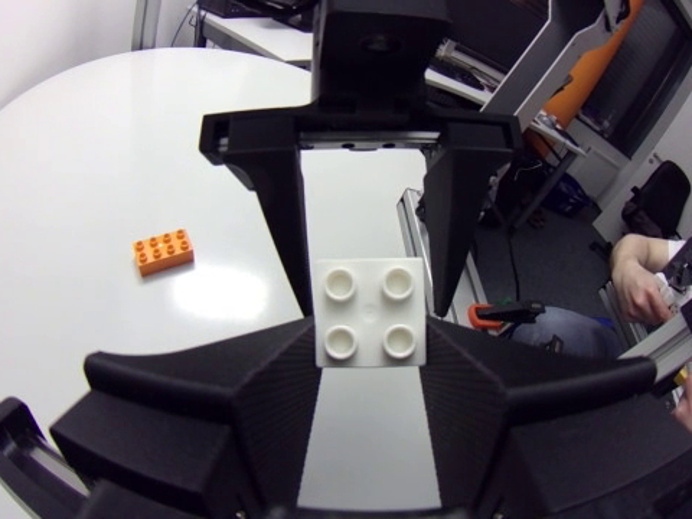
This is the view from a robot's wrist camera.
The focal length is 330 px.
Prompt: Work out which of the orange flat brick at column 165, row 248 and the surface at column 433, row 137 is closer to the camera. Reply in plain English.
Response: The surface at column 433, row 137 sits closer.

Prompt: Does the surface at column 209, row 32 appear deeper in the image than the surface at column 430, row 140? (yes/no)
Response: yes

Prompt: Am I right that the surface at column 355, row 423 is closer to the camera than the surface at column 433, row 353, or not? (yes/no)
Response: no

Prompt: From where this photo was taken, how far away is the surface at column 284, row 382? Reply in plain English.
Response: Roughly 6.8 cm from the viewpoint.

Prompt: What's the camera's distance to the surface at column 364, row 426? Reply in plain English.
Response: Close to 27.6 cm.

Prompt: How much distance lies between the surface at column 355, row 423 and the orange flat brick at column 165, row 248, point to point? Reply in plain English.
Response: I'd say 25.2 cm.

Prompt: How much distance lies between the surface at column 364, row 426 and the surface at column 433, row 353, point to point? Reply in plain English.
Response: I get 22.9 cm.

